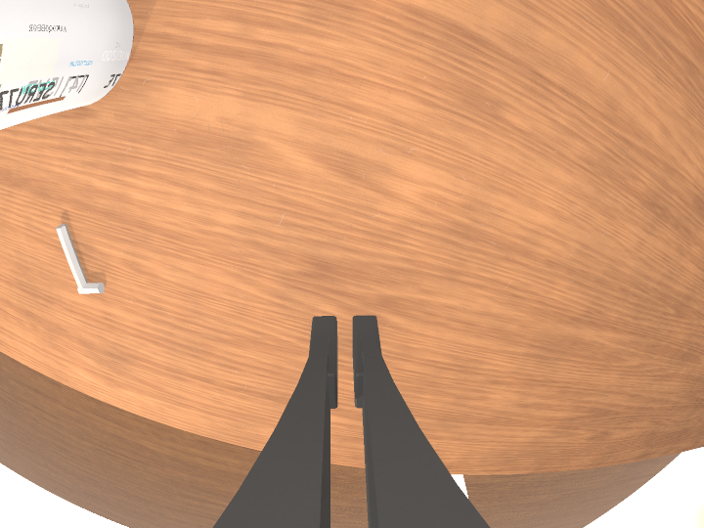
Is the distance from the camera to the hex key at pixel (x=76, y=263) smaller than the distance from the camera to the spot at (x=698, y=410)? Yes.
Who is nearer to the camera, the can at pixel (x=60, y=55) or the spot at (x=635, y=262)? can at pixel (x=60, y=55)
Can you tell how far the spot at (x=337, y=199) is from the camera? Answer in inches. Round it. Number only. 8
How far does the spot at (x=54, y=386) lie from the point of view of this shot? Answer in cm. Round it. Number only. 143
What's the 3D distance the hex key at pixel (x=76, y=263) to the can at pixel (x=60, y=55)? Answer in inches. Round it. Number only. 6
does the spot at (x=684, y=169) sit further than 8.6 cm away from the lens Yes.
